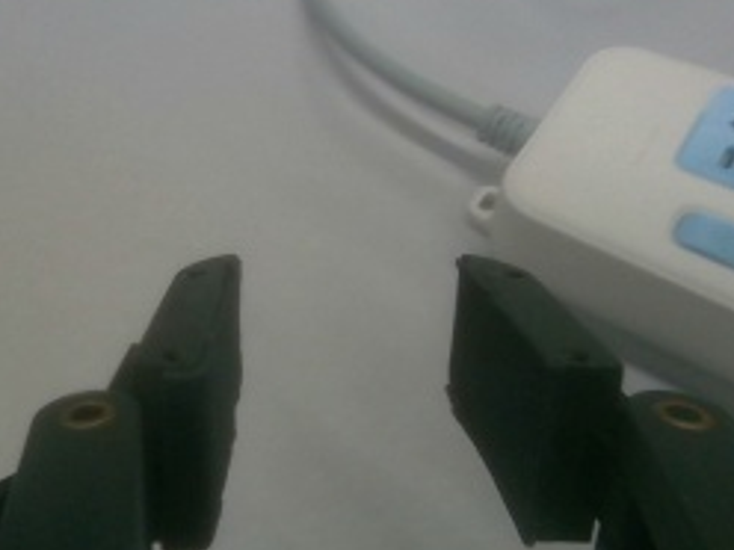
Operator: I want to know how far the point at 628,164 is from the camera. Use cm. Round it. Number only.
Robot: 17
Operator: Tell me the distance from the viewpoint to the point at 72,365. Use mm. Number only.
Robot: 172
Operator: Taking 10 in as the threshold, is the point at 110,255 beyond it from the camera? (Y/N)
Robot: N
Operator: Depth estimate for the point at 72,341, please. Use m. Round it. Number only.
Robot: 0.18
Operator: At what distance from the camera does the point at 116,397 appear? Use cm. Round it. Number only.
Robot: 7
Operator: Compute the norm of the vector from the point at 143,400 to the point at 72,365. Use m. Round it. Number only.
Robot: 0.12
